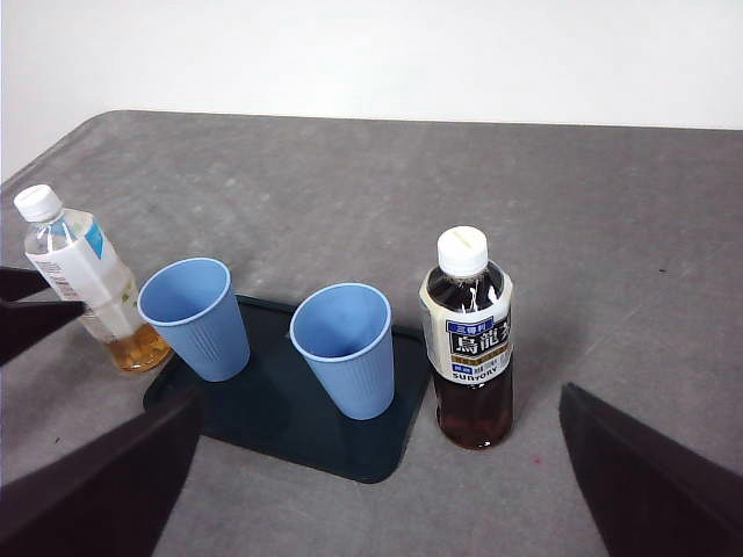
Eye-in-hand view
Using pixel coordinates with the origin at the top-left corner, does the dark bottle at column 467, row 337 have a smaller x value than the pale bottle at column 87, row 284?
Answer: no
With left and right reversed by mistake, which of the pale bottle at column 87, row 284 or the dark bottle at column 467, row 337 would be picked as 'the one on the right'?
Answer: the pale bottle
